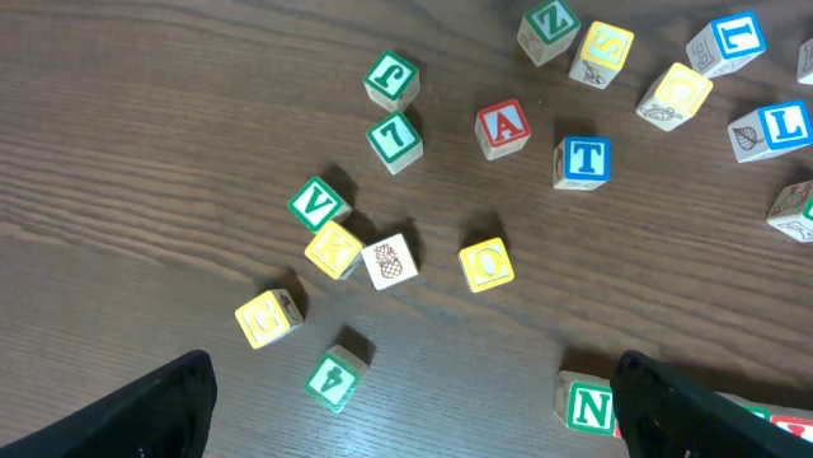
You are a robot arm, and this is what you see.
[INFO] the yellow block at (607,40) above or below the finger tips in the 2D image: above
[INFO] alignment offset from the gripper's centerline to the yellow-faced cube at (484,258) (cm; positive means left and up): [-5.0, -6.6]
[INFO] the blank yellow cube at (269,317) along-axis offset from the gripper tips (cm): 15.5
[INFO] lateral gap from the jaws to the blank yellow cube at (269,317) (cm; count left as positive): 9.5
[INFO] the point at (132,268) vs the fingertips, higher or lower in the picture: higher
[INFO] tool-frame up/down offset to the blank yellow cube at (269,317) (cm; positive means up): -10.5
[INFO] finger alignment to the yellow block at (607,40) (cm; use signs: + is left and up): [-13.9, 6.5]
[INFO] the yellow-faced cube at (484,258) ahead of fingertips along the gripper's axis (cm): 16.8
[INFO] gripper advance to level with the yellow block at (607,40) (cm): 24.5
